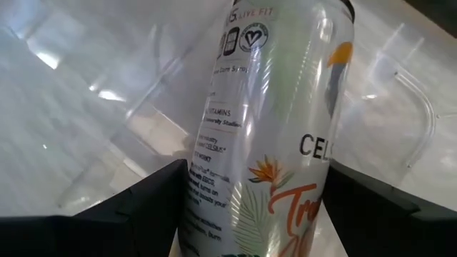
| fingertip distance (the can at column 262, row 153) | 3.2 cm |
